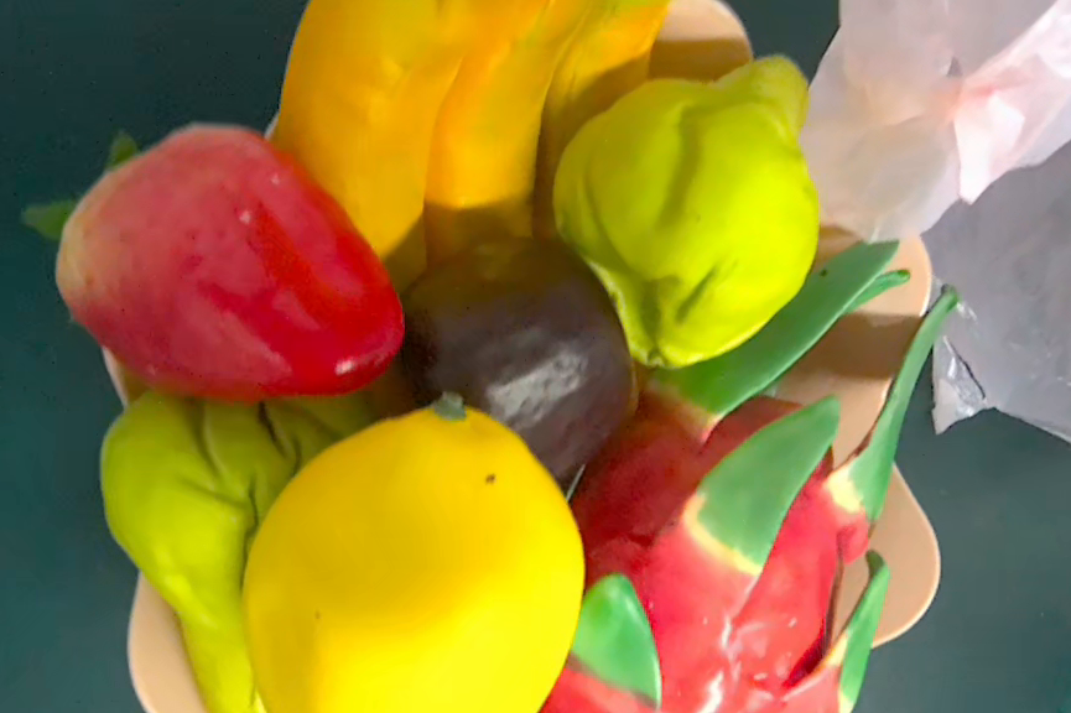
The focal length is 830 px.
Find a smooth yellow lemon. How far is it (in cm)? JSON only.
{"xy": [409, 612], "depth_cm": 15.3}
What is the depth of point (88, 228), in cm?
16.6
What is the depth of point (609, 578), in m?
0.19
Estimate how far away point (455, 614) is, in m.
0.15
